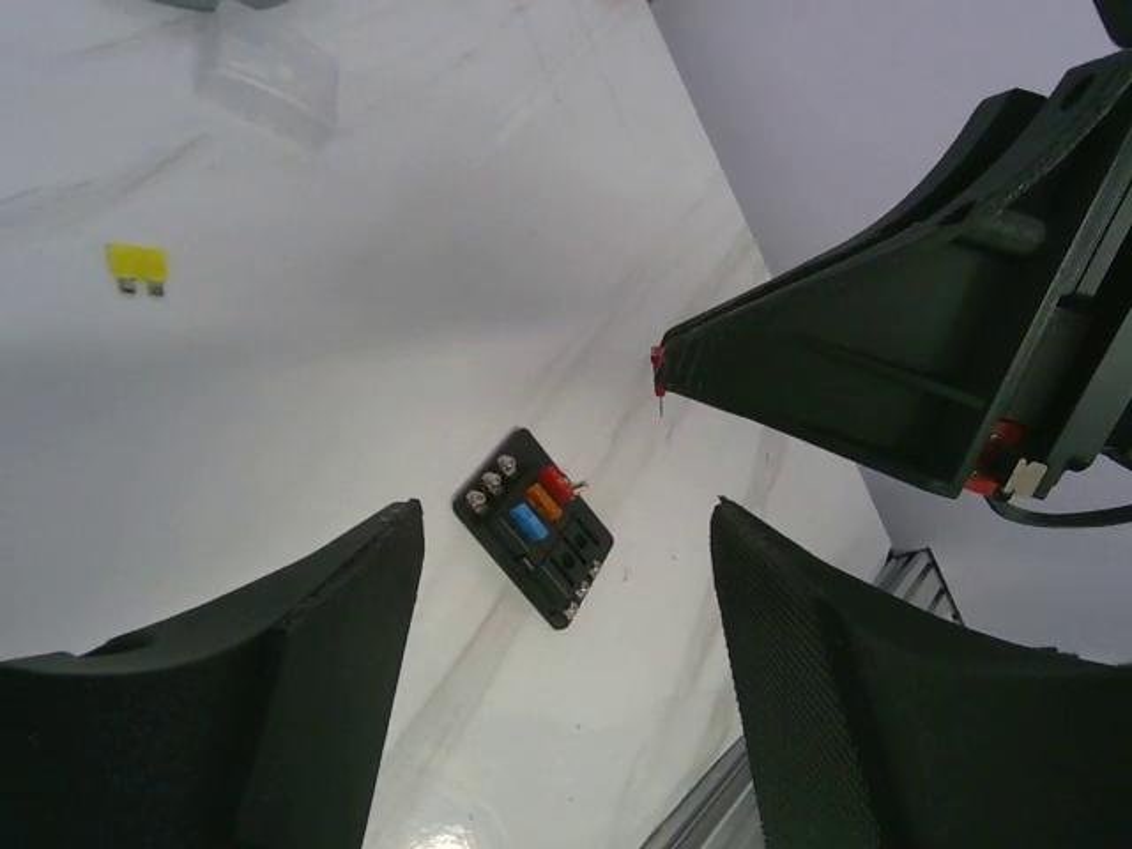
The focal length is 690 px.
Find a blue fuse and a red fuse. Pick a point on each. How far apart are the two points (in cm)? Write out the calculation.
Blue fuse: pixel (524, 520), depth ≈ 32.1 cm
Red fuse: pixel (552, 478), depth ≈ 34.2 cm
Gap in the image plane ≈ 2.2 cm
Depth gap = 34.2 − 32.1 = 2.1 cm
Total distance = √(gap in the image plane² + depth gap²) = √(2.2² + 2.1²) = 3.0 cm
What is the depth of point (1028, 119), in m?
0.181
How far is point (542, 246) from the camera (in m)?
0.452
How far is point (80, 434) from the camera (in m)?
0.231
